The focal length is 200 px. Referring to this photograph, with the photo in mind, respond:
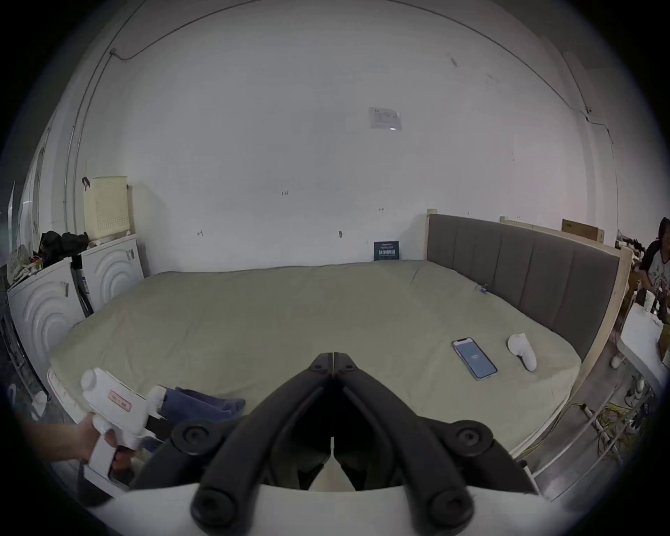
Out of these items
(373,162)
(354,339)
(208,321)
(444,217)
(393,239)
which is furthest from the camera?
(393,239)

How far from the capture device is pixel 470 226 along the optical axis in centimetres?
78.2

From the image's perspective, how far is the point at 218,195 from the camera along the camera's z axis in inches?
43.73

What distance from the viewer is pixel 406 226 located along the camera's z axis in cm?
129.0

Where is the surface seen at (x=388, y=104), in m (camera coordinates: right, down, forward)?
(0.366, -1.126, 1.021)

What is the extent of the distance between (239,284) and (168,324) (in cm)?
43.8

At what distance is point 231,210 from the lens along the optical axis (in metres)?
1.152

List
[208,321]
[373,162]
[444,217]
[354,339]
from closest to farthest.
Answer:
1. [354,339]
2. [208,321]
3. [444,217]
4. [373,162]

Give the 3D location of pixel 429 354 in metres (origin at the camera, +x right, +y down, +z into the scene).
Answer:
(0.239, 0.217, 0.439)

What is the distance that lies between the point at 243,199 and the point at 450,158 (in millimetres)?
1492

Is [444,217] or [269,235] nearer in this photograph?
[444,217]

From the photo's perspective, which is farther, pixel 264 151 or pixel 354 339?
pixel 264 151

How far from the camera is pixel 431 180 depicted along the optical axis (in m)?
1.204

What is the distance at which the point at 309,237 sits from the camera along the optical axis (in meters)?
1.255

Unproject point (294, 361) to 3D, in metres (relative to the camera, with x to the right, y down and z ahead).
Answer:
(-0.099, 0.226, 0.442)

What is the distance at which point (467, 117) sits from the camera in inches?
41.50

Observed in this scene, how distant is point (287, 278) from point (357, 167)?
811 millimetres

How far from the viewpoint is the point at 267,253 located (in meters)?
1.257

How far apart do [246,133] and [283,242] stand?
0.784 metres

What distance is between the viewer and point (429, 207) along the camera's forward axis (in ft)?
4.135

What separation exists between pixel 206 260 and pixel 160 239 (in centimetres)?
47.0

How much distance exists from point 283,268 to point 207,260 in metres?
0.593

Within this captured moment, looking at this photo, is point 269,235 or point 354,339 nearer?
point 354,339
